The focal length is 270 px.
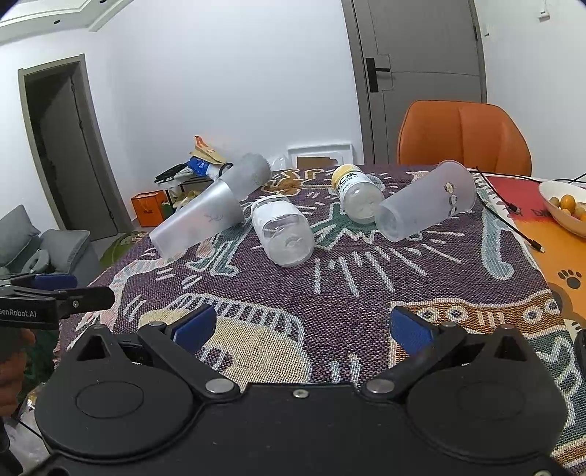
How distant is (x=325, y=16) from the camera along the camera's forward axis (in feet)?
4.299

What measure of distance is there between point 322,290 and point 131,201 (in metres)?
2.778

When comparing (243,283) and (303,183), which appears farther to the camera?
(303,183)

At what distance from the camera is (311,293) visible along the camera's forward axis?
29.6 centimetres

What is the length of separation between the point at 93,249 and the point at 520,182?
1.999m

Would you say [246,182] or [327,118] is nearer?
[246,182]

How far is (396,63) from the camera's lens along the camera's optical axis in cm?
136.0

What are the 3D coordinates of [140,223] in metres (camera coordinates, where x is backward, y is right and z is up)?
(-2.498, -1.659, 0.199)

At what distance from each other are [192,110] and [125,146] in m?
0.898

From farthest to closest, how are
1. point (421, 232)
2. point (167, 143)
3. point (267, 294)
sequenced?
1. point (167, 143)
2. point (421, 232)
3. point (267, 294)

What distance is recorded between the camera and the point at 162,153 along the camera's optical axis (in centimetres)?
212.7

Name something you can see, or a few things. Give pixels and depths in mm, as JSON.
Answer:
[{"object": "yellow-capped bottle", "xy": [355, 192], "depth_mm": 385}, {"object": "labelled bottle", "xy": [284, 234], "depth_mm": 317}, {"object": "orange chair", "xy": [463, 137], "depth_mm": 739}, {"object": "small cup", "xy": [427, 199], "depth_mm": 328}]

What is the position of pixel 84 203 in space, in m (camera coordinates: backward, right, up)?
(-2.353, -2.430, 0.443)

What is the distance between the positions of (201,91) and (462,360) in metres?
2.228

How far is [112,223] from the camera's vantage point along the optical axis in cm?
250.1

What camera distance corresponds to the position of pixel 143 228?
2.495 m

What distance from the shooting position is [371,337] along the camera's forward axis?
0.229 metres

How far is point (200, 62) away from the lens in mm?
1635
